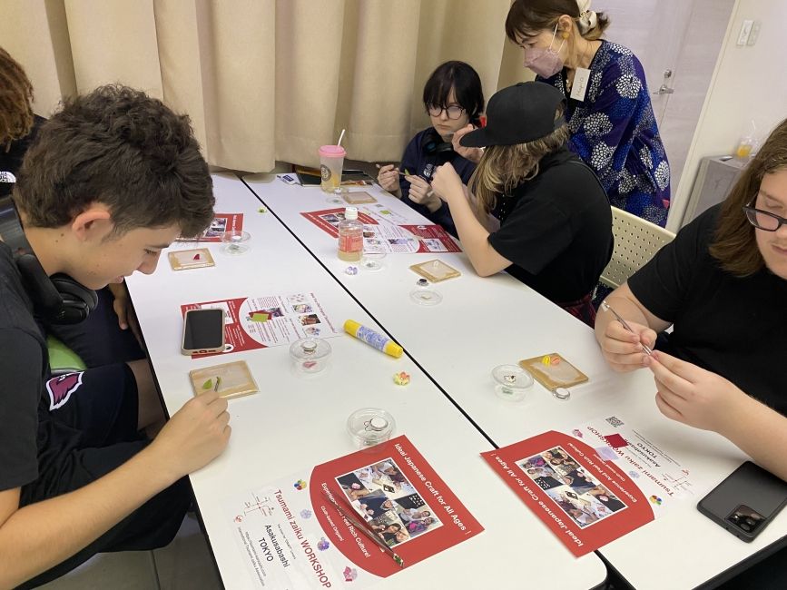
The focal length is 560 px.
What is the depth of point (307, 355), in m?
1.123
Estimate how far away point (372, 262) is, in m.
1.558
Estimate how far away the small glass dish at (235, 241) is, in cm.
159.1
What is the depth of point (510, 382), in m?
1.100
